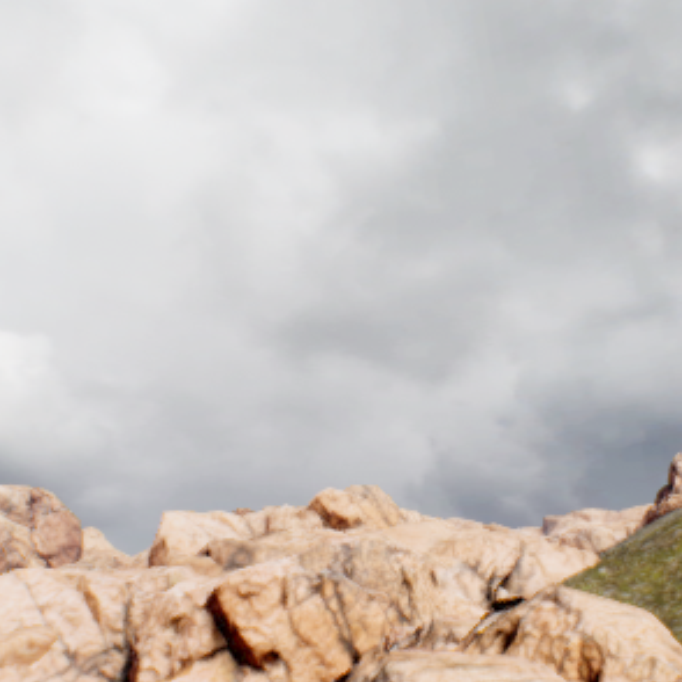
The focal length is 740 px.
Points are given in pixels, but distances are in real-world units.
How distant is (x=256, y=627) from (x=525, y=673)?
177 ft

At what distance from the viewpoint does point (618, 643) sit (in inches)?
1126

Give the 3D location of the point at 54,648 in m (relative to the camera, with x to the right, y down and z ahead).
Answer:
(-27.15, 30.33, 76.09)

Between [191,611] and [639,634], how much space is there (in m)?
51.8

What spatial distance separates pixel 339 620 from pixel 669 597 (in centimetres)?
3028

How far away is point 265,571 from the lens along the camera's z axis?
236ft

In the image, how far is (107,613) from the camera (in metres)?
77.8

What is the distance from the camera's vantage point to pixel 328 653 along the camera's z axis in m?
67.8

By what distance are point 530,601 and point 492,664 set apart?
51.5 ft

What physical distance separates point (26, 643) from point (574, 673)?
62387 millimetres

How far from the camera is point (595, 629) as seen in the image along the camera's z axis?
29345 millimetres

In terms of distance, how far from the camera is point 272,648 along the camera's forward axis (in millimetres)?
66999

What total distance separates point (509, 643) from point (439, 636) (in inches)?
690

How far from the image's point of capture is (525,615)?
107ft

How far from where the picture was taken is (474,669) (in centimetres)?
1900

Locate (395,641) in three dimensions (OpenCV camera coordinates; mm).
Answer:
(4409, 22356, 54509)

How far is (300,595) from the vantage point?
69.9m

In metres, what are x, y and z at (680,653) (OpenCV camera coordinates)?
(14.04, 12.93, 29.03)
